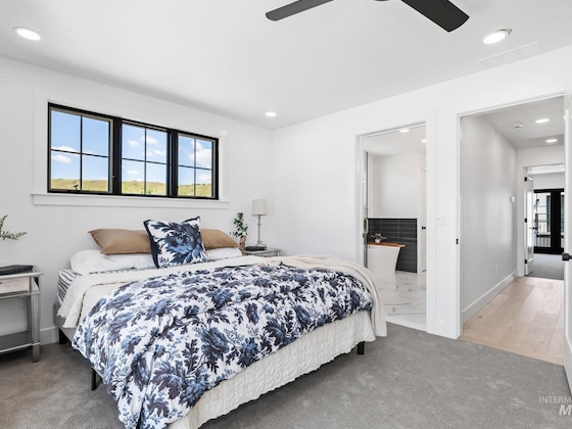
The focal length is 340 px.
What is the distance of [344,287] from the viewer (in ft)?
8.33

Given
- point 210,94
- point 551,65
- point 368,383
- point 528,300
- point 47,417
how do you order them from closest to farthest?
1. point 47,417
2. point 368,383
3. point 551,65
4. point 210,94
5. point 528,300

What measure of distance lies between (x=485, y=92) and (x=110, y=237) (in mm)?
3688

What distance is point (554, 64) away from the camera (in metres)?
2.75

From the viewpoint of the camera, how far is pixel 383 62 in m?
2.98

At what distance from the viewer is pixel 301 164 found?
4.81 meters

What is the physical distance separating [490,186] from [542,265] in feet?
15.4

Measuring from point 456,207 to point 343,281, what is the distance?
1.49m

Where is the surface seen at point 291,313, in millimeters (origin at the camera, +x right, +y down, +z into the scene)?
(35, 609, 2083)

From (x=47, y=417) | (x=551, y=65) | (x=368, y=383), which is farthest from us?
(x=551, y=65)

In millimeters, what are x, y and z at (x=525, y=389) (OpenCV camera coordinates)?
(1612, 1179, 2268)

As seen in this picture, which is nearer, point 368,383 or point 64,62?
point 368,383

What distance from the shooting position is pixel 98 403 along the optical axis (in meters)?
2.07

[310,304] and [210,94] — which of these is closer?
[310,304]

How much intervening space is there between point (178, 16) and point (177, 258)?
1948mm

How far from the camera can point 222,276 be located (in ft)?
7.36

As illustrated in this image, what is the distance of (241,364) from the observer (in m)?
1.74

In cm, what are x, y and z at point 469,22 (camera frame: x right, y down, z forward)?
(128, -134, 236)

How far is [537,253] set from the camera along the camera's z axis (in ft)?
32.9

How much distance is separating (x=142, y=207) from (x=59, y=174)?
831mm

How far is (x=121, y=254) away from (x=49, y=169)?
3.62ft

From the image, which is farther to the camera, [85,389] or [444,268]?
[444,268]

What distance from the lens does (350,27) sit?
2.42 meters
